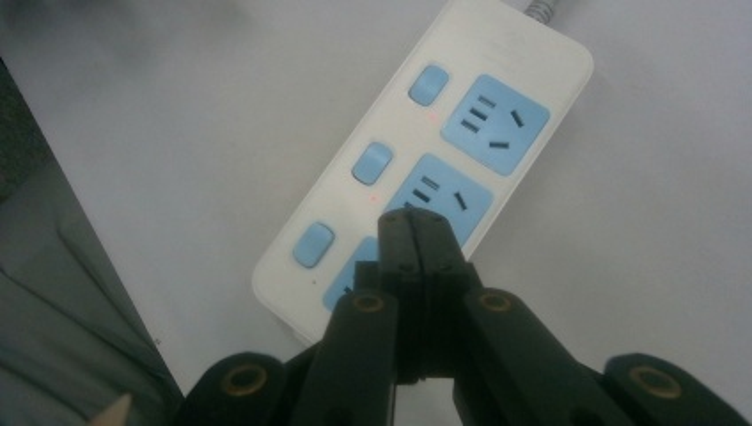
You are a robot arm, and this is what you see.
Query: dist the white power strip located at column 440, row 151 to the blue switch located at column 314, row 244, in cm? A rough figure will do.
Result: Roughly 6cm.
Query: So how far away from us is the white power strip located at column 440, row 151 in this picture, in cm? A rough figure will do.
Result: Roughly 16cm.
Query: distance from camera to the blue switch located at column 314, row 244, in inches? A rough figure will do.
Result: Somewhere near 6in.
